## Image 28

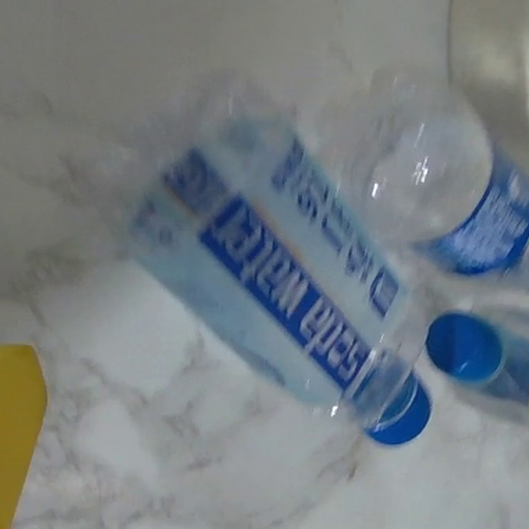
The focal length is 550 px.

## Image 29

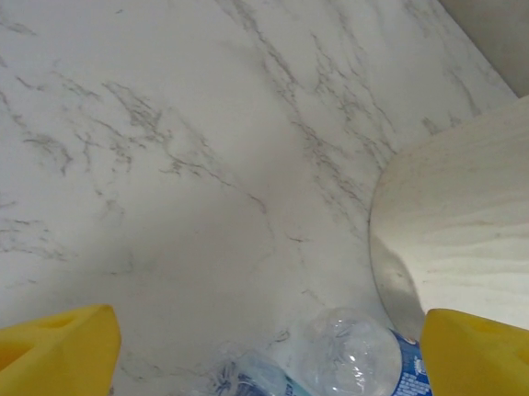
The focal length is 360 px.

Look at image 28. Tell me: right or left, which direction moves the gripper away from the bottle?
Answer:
left
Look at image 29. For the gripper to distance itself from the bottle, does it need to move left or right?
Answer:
left
